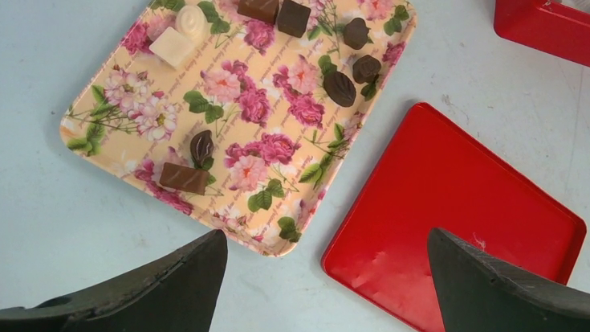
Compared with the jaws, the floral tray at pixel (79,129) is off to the left.
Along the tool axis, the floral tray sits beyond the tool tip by fourteen centimetres.
